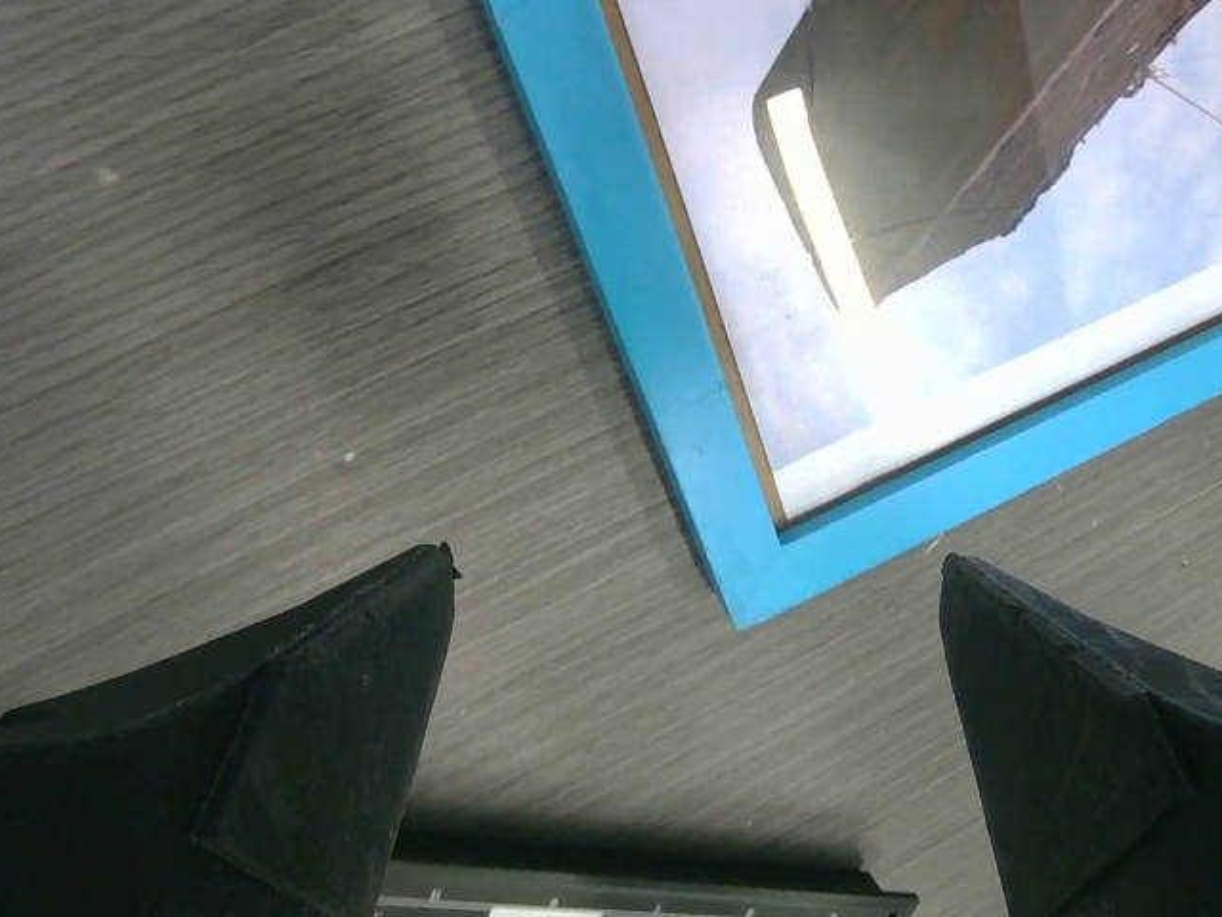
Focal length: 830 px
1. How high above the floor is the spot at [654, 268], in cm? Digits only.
1.6
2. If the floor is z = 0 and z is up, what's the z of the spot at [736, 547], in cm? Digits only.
1.6
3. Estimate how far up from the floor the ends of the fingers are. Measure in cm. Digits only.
7.2
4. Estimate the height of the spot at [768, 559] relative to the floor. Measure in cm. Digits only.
1.6
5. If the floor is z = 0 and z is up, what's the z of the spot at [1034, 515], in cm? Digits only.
0.0
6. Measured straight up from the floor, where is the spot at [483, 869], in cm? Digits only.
1.9
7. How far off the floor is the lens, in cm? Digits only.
19.4
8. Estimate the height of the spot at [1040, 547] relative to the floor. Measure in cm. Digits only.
0.0
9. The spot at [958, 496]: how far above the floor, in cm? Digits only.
1.5
